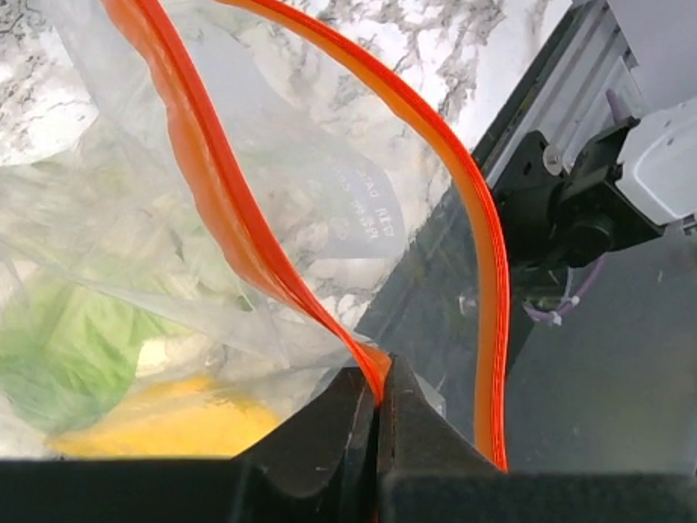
Operator: Okay, the spot at (x=656, y=461) versus the spot at (x=142, y=431): which one's closer to the camera?
Robot: Going with the spot at (x=142, y=431).
Operator: Say the depth of the spot at (x=600, y=88).
Robot: I'd say 0.637 metres.
Operator: Depth to the spot at (x=525, y=414), please.
Robot: Approximately 0.520 metres.
Operator: please estimate depth for the spot at (x=554, y=103)
Robot: I'd estimate 0.584 metres.
Operator: Now determine: the spot at (x=656, y=29) or the spot at (x=56, y=286), which is farther from the camera?
Robot: The spot at (x=656, y=29) is further.
Operator: Tell me the distance between the spot at (x=525, y=414) and the spot at (x=56, y=286).
Robot: It's about 0.395 metres.
Operator: how far away is the spot at (x=656, y=461) from the spot at (x=142, y=431)
Robot: Looks like 0.601 metres.
